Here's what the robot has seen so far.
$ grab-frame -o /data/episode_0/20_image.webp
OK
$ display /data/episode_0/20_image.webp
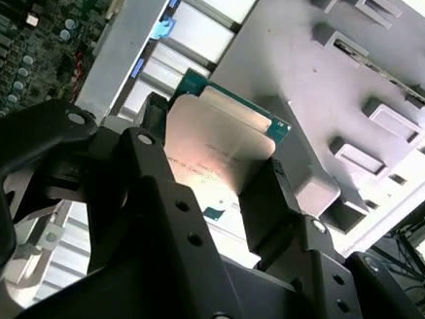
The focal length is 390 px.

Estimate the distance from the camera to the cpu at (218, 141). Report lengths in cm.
14.5 cm.
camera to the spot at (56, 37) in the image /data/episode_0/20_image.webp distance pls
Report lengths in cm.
31.2 cm.
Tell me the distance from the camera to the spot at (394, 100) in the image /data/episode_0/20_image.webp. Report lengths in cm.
38.0 cm.
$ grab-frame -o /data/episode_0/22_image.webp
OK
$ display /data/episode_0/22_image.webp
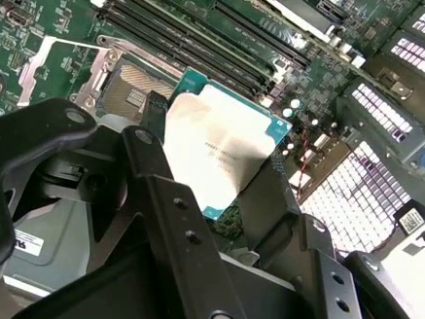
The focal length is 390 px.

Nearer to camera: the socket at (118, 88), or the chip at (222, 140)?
The chip.
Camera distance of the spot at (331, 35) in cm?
25.6 cm.
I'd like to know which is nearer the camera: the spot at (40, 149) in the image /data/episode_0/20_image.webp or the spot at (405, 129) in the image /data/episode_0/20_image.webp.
The spot at (40, 149) in the image /data/episode_0/20_image.webp.
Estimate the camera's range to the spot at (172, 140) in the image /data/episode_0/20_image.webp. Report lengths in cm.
14.3 cm.
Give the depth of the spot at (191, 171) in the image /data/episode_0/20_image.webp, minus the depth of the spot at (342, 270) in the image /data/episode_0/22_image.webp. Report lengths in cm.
4.9 cm.
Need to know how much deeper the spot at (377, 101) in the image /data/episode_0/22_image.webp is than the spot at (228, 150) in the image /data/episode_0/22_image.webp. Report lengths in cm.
14.0 cm.
